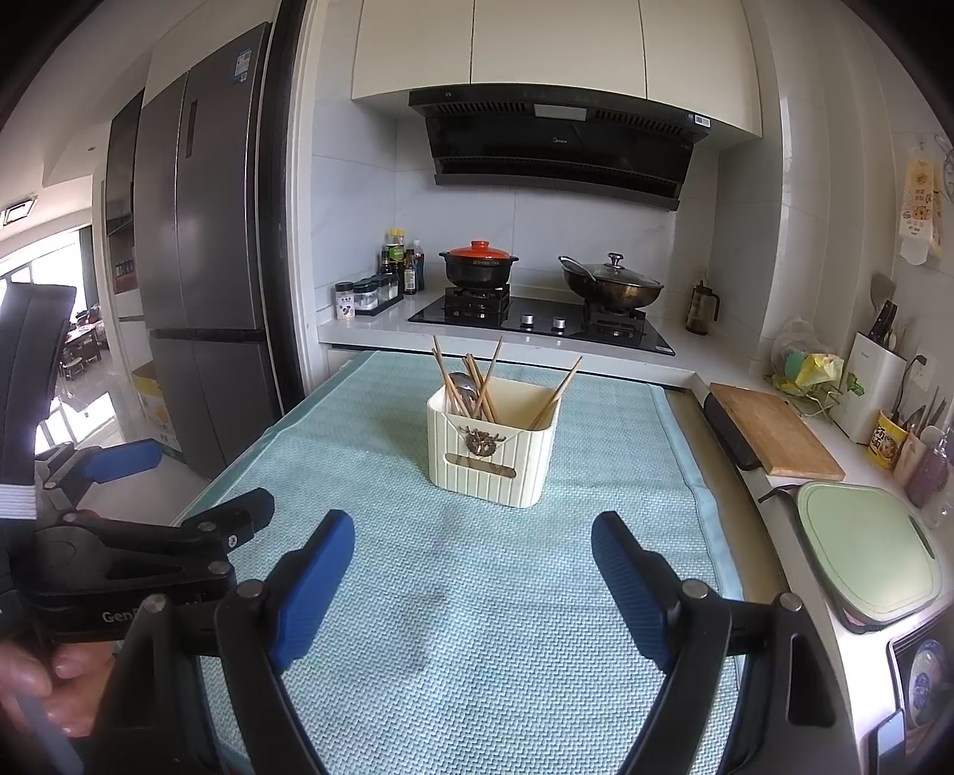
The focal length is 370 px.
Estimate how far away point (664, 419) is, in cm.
69.6
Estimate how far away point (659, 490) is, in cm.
49.9
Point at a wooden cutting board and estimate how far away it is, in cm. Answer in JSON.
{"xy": [776, 434], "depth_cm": 50.5}
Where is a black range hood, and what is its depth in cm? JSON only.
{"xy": [584, 140], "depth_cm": 89.4}
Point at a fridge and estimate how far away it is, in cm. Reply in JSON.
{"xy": [226, 418], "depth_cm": 118.7}
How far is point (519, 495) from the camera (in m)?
0.471
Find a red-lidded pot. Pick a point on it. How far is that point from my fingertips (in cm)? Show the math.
Where the fingertips would meet: pixel (474, 513), depth ≈ 12.9 cm
Red-lidded pot: pixel (482, 267), depth ≈ 103.9 cm
Forward = object depth − fingertip depth = 103.9 − 12.9 = 91.0 cm
Right of the fingertips ≈ 3.1 cm
Down from the fingertips ≈ -46.9 cm
Straight-line distance = √(forward² + right² + down²) = √(91.0² + 3.1² + (-46.9)²) = 102.4 cm
